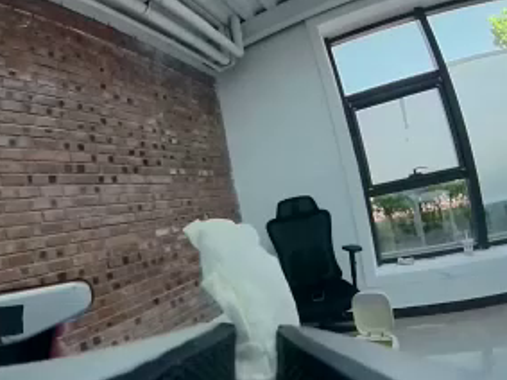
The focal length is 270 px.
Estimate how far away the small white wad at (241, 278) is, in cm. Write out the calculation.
Real size ~ 6.9 cm
Endpoints: (220, 219), (275, 367)
Size in the image = sqrt((275 - 220)**2 + (367 - 219)**2) = 158 px
Depth = focal length * real size / size in the image = 270 * 6.9 / 158 = 11.8 cm
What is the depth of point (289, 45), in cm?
233.6
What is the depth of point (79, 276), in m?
1.17
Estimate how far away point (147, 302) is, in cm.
149.4
